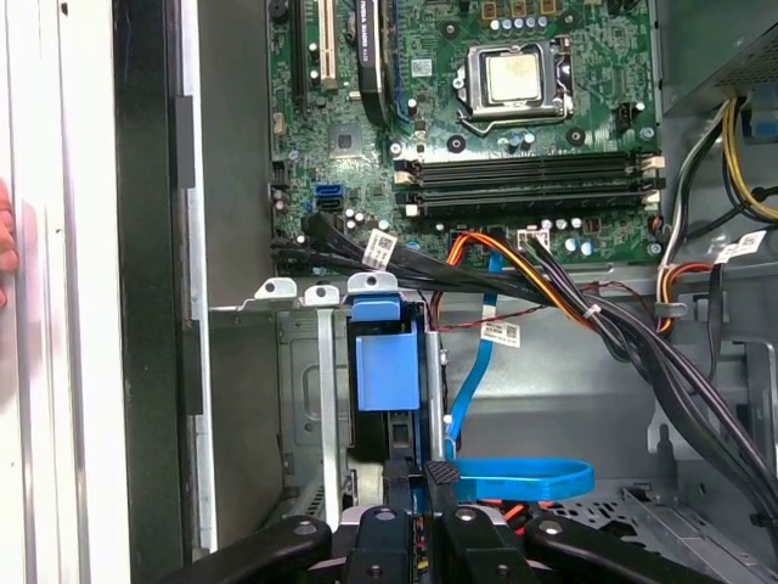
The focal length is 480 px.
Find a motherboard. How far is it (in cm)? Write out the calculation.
Location: (433, 121)
Endpoints: (272, 132), (657, 132)
Span in pixels = 657 − 272 = 385 px
True span ≈ 24.4 cm
Distance = focal length × true span ÷ span in pixels = 480 × 24.4 ÷ 385 = 30.4 cm
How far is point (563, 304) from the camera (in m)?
0.25
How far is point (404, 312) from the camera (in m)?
0.17
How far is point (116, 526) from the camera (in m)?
0.34
